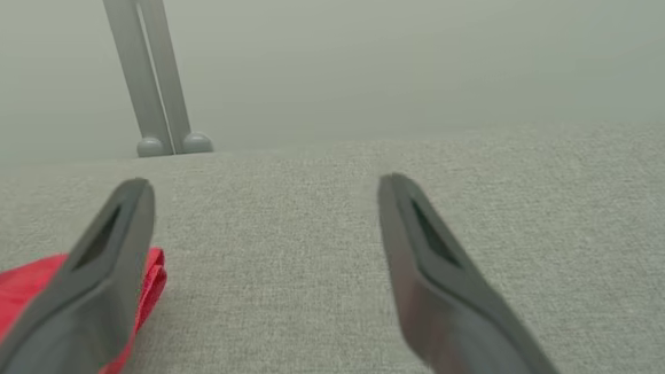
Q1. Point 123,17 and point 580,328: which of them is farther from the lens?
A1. point 123,17

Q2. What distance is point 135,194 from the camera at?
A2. 99 mm

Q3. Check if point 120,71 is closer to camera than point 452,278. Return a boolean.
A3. false

